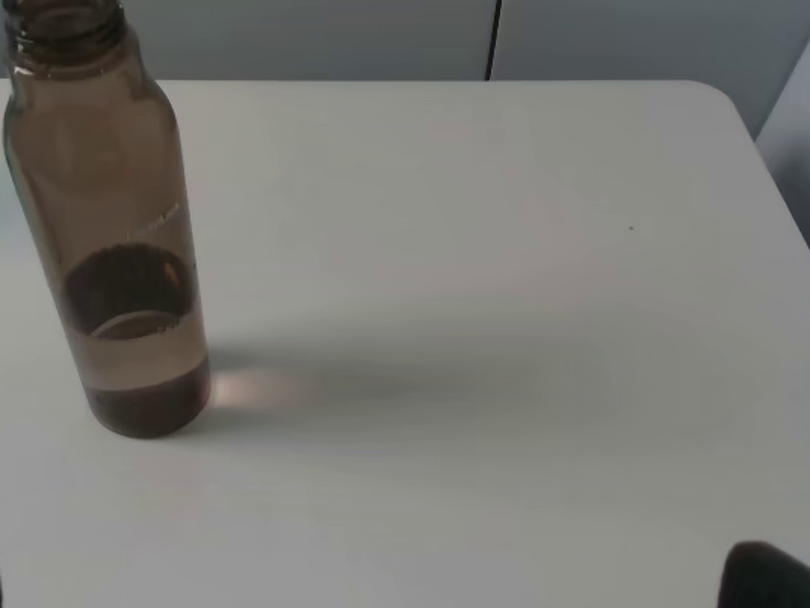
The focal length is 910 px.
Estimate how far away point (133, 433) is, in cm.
45.3
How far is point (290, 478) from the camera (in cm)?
44.0
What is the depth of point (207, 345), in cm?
49.7
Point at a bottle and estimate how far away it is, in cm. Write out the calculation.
Pixel: (92, 150)
Endpoints: (26, 214), (184, 193)
Size in pixels = √((184 − 26)² + (214 − 193)²) = 159 px
Real size ≈ 6.2 cm
Distance = focal length × real size ÷ size in pixels = 910 × 6.2 ÷ 159 = 35.5 cm
